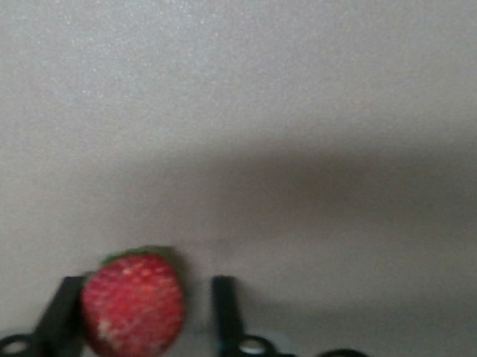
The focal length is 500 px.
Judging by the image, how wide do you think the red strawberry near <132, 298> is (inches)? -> 1.2 inches
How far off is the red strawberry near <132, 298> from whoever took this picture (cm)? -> 13.3 centimeters
